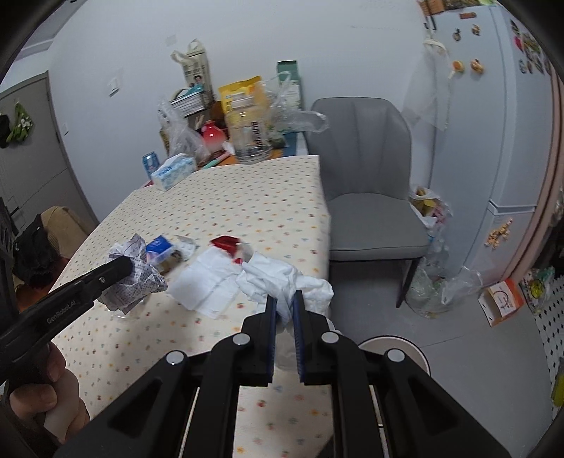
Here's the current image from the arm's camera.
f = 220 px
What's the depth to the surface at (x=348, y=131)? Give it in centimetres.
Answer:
About 85.0 centimetres.
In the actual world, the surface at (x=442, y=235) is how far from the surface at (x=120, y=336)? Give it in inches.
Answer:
That's roughly 51.0 inches.
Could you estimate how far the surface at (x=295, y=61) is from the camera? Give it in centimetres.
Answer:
Maybe 68.8 centimetres.
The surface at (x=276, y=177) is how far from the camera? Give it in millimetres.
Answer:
514 millimetres from the camera.
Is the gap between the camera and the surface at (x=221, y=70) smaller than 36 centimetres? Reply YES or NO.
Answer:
NO.
